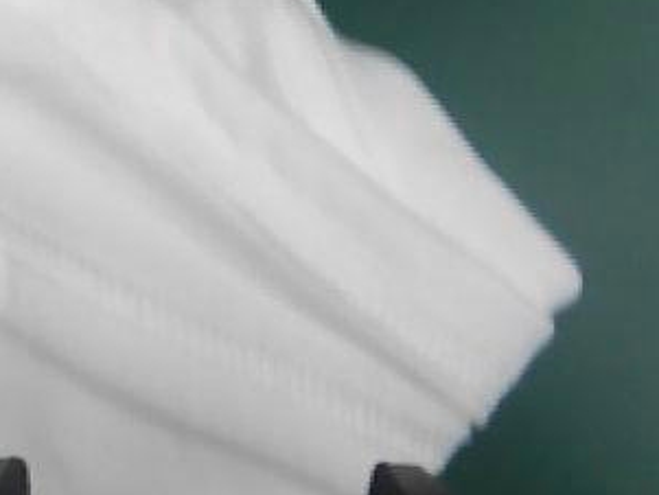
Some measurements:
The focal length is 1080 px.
How far away does pixel (631, 261) sit from the point where this was shot (meters)? Use a full sentence.
From where the picture was taken, pixel (631, 261) is about 0.21 meters away.

Checking: how far is pixel (598, 60) from pixel (469, 49) (meters)? Use a full sentence.
Measured in 3D, the distance from pixel (598, 60) to pixel (469, 49) is 0.02 meters.

does the camera sit more than 0.12 meters from pixel (263, 250)
yep

So how far away from us is pixel (211, 75) in this picture (meters)? Use a full sentence.
The distance between the lens and pixel (211, 75) is 0.21 meters.

At what distance from the camera does pixel (469, 49) appear (meters)? Use a full sentence.
The camera is separated from pixel (469, 49) by 0.21 meters.

